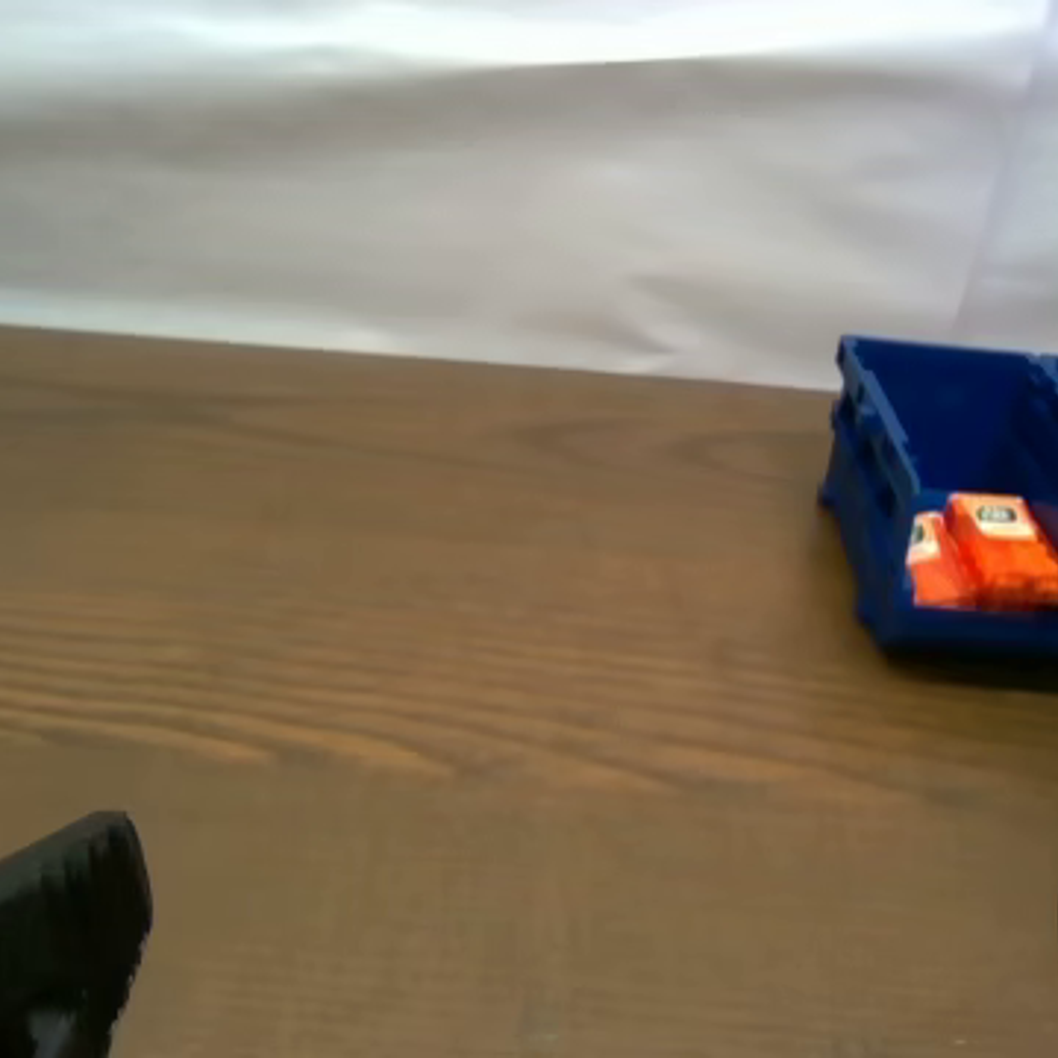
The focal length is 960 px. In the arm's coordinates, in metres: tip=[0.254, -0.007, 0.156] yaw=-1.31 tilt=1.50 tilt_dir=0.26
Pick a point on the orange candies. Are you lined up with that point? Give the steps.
Orange candies: pixel (991, 553)
Spot straight below the gripper: below the picture
Error right in the picture ≈ 0.163 m
Error up in the picture ≈ 0.284 m
Picture right, in the arm's axes = (cos(yaw), sin(yaw)) = (cos(-1.31), sin(-1.31)) = (0.258, -0.966)
Picture up, in the arm's axes = (-sin(yaw), cos(yaw)) = (0.966, 0.258)
Move = error right × picture right + error up × picture up = 0.163 × (0.258, -0.966) + 0.284 × (0.966, 0.258) = (0.316, -0.084) m
Target = tip + move = (0.254, -0.007) + (0.316, -0.084) = (0.570, -0.091) m
Length of the move = √(0.316² + (-0.084)²) = 0.327 m
Lined up (within 0.02 m)? 0.327 ≥ 0.02, so no
